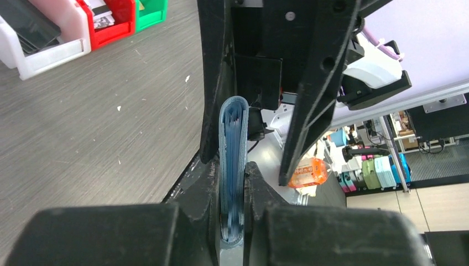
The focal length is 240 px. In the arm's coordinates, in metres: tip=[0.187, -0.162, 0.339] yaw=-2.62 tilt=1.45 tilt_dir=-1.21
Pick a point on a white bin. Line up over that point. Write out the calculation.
White bin: at (64, 12)
Where the gripper would land: (49, 218)
Offset right in the image ≈ -0.092 m (measured in the arm's xy plane; from this camera angle, the point appears right of the landing spot)
Offset up in the image ≈ 0.291 m
Image right, in the arm's axes = (cos(yaw), sin(yaw)) = (cos(-2.62), sin(-2.62)) = (-0.867, -0.498)
Image up, in the arm's axes = (-sin(yaw), cos(yaw)) = (0.498, -0.867)
Move = offset right × image right + offset up × image up = -0.092 × (-0.867, -0.498) + 0.291 × (0.498, -0.867) = (0.225, -0.206) m
Goal = tip + move = (0.187, -0.162) + (0.225, -0.206) = (0.412, -0.368) m
Length of the move = √(0.225² + (-0.206)²) = 0.305 m
Lined up already (within 0.02 m)? 0.305 ≥ 0.02, so no
